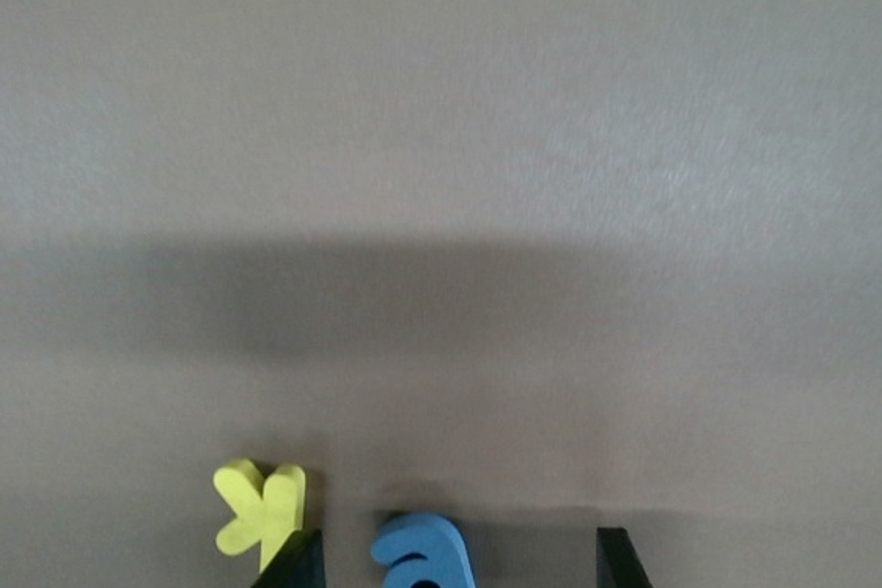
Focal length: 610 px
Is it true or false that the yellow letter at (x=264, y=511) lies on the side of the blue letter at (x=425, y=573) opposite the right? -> True
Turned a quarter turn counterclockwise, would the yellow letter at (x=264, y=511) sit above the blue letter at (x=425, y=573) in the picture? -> No
